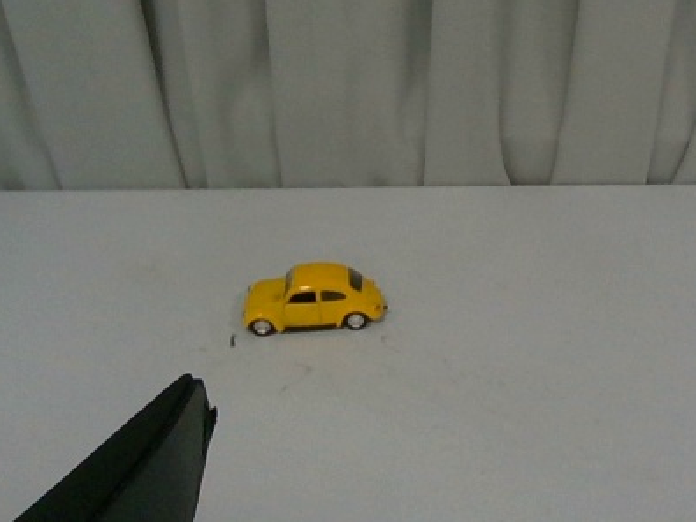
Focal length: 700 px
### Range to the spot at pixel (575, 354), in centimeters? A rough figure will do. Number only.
48

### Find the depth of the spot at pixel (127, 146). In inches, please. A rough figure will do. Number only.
26

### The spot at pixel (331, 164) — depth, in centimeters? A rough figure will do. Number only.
66

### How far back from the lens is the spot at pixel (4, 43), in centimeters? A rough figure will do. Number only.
61

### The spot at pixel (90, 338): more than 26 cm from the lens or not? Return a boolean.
true

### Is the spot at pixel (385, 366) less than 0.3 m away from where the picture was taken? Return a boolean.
false

